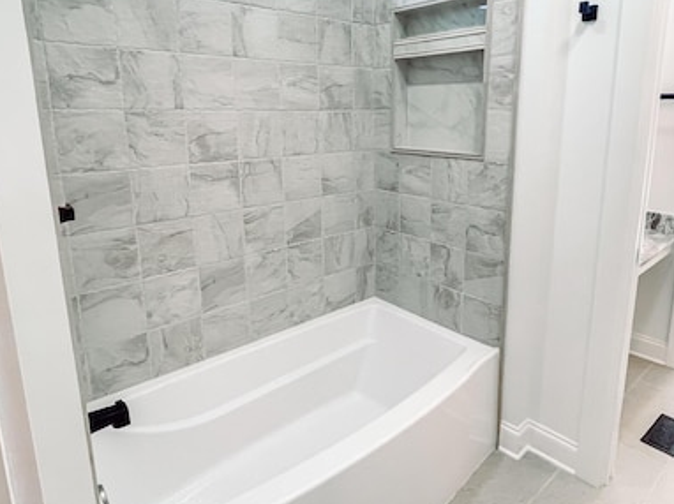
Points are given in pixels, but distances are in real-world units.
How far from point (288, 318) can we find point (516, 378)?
3.56ft

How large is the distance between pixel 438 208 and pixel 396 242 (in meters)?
0.35

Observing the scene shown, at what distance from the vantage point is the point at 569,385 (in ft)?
6.01

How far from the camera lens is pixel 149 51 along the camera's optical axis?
1601 mm

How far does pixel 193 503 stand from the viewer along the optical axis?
1.87 meters

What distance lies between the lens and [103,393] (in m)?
1.84

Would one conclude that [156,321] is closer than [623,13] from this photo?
No

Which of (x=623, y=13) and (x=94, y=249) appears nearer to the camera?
(x=623, y=13)

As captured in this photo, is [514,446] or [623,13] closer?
[623,13]

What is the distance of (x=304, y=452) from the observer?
6.78ft

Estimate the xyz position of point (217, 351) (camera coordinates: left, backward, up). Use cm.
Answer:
(50, -207, -42)

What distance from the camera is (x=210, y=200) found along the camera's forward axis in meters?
1.88

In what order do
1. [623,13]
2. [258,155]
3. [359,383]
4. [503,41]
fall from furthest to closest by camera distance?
[359,383], [258,155], [503,41], [623,13]

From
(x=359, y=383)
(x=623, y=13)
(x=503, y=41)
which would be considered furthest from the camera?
(x=359, y=383)

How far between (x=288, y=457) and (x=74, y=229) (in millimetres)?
1245

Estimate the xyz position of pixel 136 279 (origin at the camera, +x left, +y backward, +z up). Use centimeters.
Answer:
(74, -180, -9)

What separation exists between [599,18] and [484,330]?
133 cm

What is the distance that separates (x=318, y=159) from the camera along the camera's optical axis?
6.98 ft

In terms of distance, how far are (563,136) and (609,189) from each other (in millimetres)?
264

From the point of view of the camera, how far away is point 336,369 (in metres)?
2.30

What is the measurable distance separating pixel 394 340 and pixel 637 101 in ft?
5.07

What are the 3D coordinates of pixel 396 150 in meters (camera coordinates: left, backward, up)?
(-0.31, -2.19, 0.52)

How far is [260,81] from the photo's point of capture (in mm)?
1862
